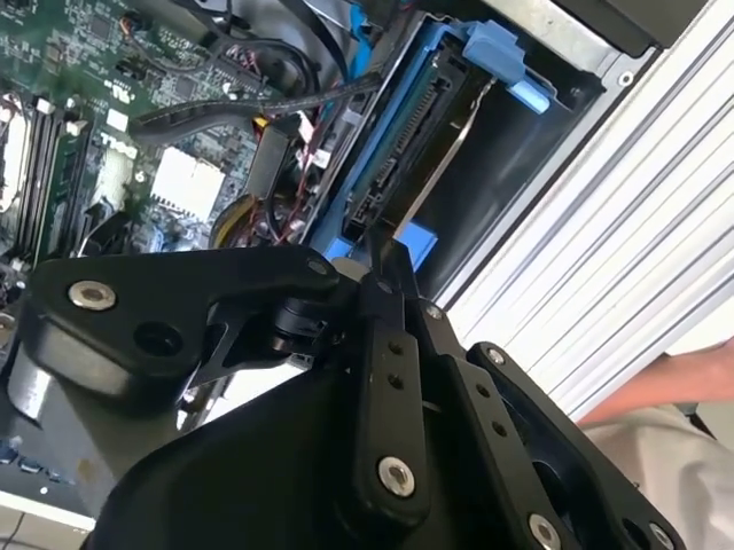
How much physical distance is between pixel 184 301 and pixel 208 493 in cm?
3.4

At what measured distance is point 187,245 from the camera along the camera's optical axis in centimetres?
37.4

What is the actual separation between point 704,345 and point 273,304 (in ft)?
1.974

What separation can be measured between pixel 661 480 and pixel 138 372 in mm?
738

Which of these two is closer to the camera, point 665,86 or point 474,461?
point 474,461

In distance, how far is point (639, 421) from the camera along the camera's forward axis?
67.7 centimetres

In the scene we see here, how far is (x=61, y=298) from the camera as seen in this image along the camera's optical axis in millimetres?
68

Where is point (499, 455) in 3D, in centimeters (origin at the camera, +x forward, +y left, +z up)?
(7.8, -2.3, -3.1)

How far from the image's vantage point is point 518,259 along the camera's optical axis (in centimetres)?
37.6

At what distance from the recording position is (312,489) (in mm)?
66

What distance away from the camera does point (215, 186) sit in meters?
0.342

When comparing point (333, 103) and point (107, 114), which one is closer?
point (333, 103)

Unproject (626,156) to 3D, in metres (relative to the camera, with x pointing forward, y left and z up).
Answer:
(0.324, -0.188, 0.084)

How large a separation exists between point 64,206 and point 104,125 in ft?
0.240

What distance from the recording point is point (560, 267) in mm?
377

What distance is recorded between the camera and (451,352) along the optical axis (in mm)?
112

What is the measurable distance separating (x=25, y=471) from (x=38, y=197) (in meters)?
0.208

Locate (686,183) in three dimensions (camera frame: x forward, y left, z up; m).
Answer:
(0.331, -0.236, 0.066)

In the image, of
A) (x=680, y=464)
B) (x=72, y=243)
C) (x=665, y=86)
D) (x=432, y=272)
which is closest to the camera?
(x=432, y=272)

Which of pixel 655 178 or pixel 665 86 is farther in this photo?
pixel 655 178

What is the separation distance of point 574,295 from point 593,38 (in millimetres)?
279

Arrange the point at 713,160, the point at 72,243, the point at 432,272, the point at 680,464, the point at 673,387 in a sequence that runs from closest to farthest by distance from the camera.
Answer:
the point at 432,272 → the point at 713,160 → the point at 72,243 → the point at 673,387 → the point at 680,464

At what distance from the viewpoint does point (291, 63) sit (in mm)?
302
